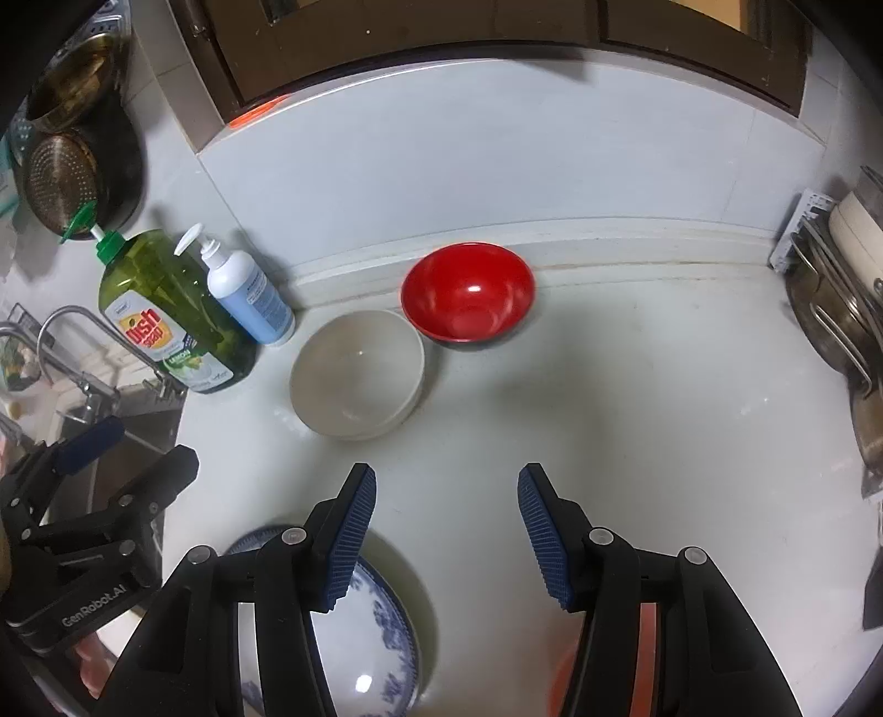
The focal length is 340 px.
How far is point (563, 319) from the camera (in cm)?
33.8
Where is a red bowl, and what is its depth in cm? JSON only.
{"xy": [468, 301], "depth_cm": 34.5}
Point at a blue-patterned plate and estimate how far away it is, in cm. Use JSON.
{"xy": [381, 635], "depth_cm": 20.4}
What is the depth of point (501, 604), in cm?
22.3
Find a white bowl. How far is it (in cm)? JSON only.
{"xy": [357, 374], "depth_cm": 34.0}
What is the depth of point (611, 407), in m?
0.29
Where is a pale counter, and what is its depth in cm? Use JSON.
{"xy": [635, 431], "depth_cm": 27.1}
